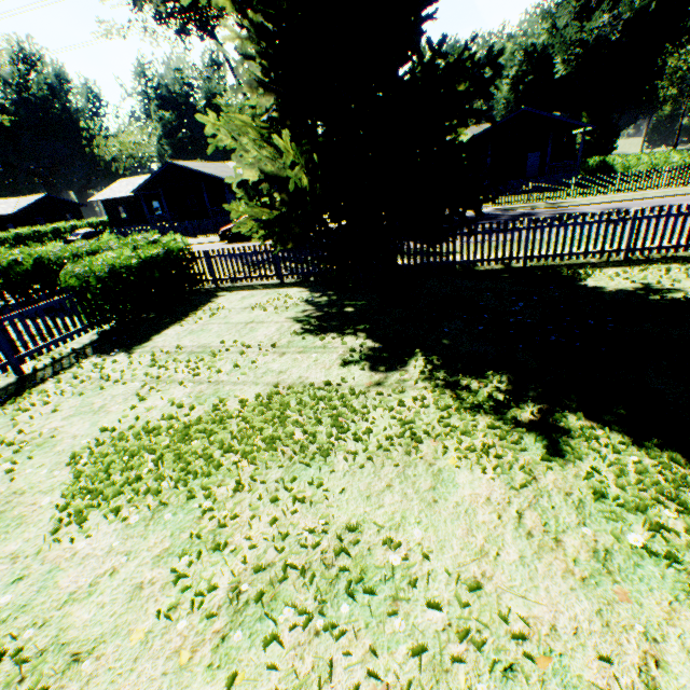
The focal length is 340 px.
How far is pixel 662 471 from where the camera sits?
3.25 metres

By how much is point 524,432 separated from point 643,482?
3.50ft

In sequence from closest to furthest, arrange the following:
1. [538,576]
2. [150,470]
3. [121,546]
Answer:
[538,576], [121,546], [150,470]

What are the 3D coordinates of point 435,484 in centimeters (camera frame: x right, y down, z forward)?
(90, 139, 343)

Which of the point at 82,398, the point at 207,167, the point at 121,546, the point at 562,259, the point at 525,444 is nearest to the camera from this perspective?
the point at 121,546

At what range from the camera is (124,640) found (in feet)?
8.25

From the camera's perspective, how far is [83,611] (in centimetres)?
274

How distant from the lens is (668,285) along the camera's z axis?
7.33 metres

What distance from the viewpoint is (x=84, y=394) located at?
20.0ft

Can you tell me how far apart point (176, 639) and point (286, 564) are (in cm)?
87

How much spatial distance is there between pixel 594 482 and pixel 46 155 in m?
110

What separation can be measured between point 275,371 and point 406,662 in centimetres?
441

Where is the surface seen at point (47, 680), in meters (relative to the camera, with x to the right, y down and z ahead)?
(-2.03, 2.29, 2.35)

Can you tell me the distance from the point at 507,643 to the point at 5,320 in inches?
374

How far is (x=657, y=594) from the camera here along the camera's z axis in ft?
7.80

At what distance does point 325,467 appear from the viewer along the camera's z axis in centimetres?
382

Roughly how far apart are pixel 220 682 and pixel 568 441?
369cm

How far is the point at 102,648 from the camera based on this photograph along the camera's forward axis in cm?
249

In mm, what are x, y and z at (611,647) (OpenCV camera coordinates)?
(1666, 1888, 2154)

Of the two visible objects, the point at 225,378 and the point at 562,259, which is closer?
the point at 225,378

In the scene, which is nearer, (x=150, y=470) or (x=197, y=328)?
(x=150, y=470)

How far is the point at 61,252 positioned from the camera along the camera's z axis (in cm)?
1132

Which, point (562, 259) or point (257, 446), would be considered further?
point (562, 259)
